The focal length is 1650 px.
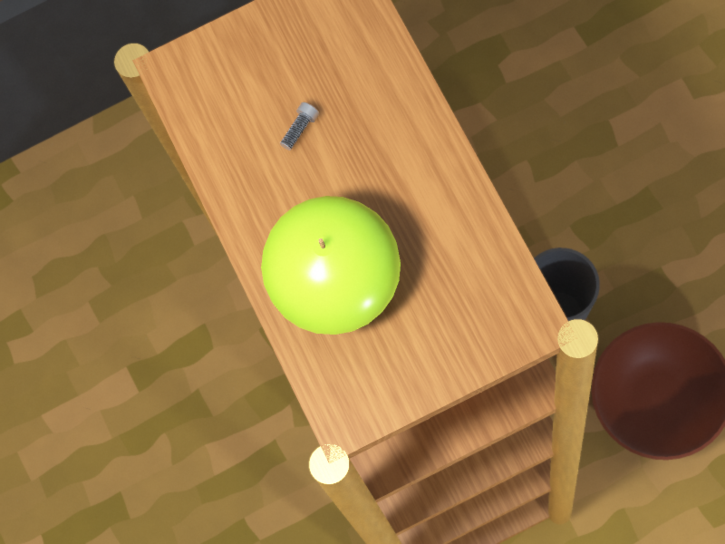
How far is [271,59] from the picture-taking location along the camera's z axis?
3.159 ft

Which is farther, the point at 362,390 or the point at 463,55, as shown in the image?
the point at 463,55

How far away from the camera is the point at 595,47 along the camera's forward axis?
1.66 m

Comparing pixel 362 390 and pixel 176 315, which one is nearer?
pixel 362 390

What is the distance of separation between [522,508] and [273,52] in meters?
0.69

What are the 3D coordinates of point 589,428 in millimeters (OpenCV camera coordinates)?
(215, 148, 1555)

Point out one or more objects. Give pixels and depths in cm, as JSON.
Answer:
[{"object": "bolt", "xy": [299, 124], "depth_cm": 94.0}]

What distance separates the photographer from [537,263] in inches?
59.21

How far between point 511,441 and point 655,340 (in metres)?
0.38

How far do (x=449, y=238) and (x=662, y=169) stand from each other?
746mm

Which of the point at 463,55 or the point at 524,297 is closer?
the point at 524,297

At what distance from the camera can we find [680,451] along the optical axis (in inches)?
59.62

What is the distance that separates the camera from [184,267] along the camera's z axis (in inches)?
64.61

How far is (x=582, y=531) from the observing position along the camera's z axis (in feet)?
5.02

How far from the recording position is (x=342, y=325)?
0.87 meters

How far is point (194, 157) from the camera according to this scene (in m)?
0.95

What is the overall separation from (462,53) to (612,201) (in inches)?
8.61

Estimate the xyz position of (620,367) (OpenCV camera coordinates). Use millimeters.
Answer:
(244, 90, 1555)
